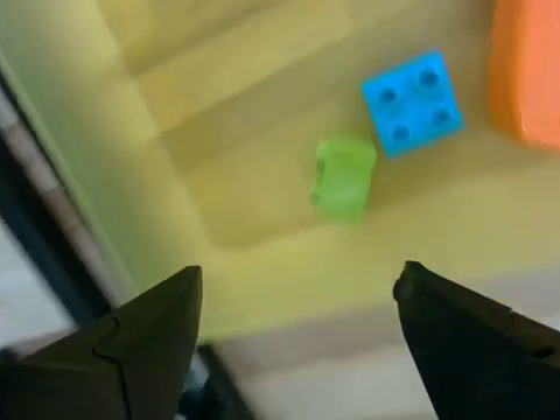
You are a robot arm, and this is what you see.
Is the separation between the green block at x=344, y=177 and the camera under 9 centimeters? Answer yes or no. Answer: No.
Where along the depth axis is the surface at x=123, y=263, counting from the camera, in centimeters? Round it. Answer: 24 centimeters.
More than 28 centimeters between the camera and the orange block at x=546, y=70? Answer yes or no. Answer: No.
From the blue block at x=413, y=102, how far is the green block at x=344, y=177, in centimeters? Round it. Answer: 4 centimeters.
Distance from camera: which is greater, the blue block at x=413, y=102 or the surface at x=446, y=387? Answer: The blue block at x=413, y=102.
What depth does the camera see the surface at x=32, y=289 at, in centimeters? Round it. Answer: 25 centimeters.
